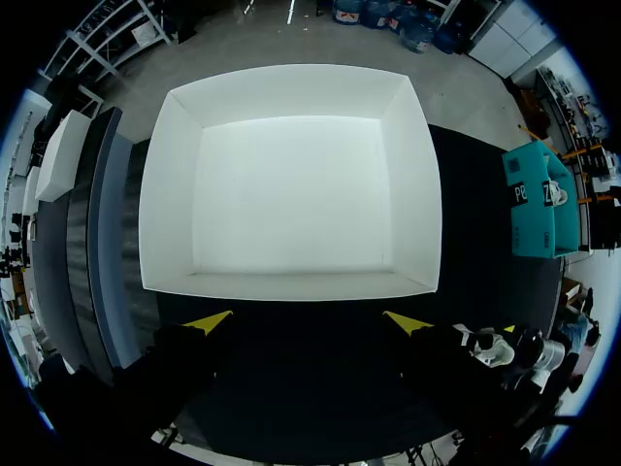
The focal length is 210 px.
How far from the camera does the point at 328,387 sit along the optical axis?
1.129 ft

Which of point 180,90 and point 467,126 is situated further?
point 467,126

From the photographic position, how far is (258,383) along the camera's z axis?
0.343 meters

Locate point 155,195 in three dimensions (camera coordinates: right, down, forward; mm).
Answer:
(-222, -61, 232)

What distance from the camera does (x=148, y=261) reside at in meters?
0.213

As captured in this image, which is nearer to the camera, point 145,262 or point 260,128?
point 145,262

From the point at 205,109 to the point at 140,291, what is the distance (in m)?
0.422

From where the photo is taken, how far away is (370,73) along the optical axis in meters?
0.220

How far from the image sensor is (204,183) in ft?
1.131

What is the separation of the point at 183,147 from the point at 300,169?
8.64 inches

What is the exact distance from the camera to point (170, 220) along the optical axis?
0.272 metres

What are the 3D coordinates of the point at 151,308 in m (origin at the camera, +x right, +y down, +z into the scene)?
(-0.361, 0.162, 0.349)

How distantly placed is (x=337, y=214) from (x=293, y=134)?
0.557ft

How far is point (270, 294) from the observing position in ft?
0.718

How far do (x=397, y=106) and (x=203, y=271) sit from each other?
450 millimetres

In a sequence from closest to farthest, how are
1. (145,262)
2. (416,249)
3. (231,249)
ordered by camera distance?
1. (145,262)
2. (416,249)
3. (231,249)

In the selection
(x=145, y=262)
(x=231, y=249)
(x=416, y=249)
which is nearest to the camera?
(x=145, y=262)

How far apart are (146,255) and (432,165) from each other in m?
0.387

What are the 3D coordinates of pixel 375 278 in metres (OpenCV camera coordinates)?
(0.103, 0.062, 0.300)

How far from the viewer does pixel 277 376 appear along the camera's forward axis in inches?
13.55

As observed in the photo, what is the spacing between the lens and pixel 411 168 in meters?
0.262

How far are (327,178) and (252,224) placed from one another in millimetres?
153
